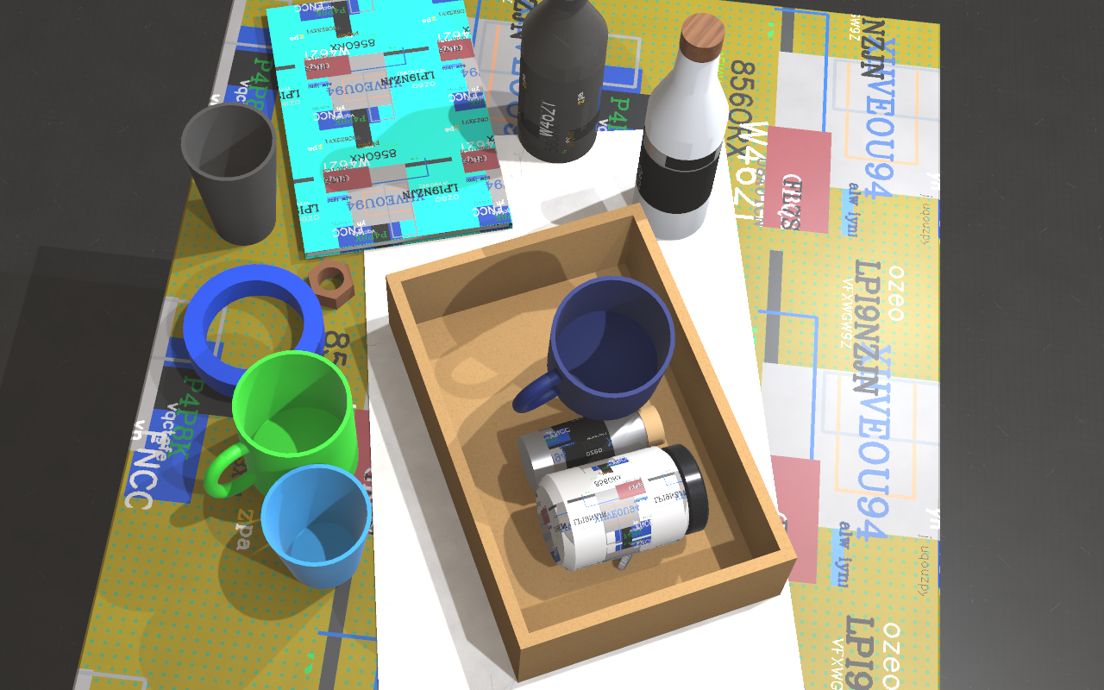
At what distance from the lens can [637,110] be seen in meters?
1.47

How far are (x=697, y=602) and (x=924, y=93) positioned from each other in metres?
0.52

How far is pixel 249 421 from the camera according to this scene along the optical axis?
1293mm

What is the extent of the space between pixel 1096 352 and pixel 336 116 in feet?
3.54

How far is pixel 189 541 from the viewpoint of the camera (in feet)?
4.21

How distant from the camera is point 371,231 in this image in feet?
4.58

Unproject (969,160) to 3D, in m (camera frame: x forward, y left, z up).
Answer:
(2.235, -0.524, 0.231)

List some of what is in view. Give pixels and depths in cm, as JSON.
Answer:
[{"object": "cup", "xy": [234, 153], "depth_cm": 137.4}, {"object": "mug", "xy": [287, 422], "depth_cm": 132.6}]

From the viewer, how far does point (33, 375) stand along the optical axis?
6.697ft

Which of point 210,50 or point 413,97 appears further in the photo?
point 210,50

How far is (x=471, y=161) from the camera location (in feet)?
4.69

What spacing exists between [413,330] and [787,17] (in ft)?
1.55

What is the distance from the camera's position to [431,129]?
1.44 meters

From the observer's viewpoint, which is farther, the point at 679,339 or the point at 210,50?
the point at 210,50

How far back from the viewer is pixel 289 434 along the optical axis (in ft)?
4.33

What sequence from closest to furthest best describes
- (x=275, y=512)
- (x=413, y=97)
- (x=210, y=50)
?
(x=275, y=512) → (x=413, y=97) → (x=210, y=50)

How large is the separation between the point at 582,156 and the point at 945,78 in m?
0.99

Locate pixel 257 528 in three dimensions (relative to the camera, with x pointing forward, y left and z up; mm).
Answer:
(1290, 213, -133)
